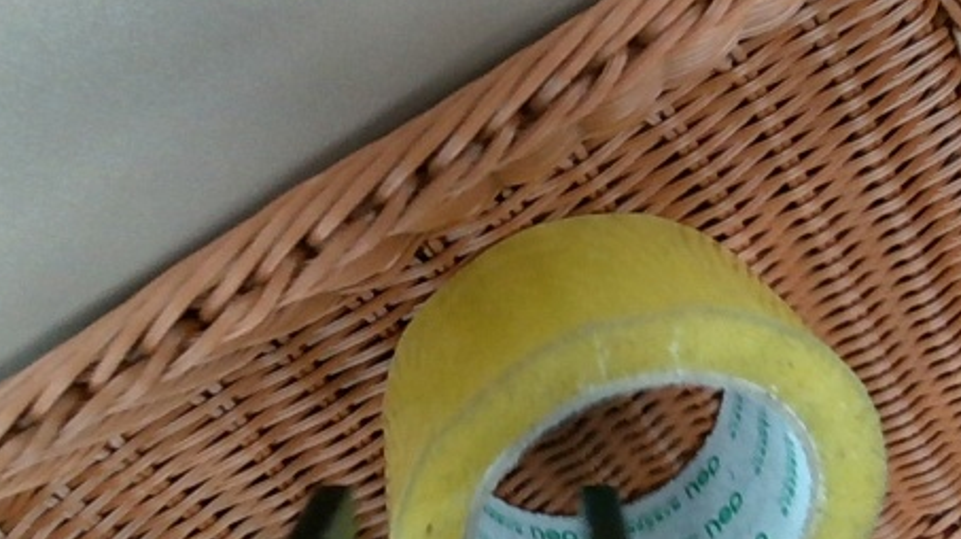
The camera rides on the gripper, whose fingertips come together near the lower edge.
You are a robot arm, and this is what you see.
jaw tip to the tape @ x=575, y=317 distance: 50 millimetres
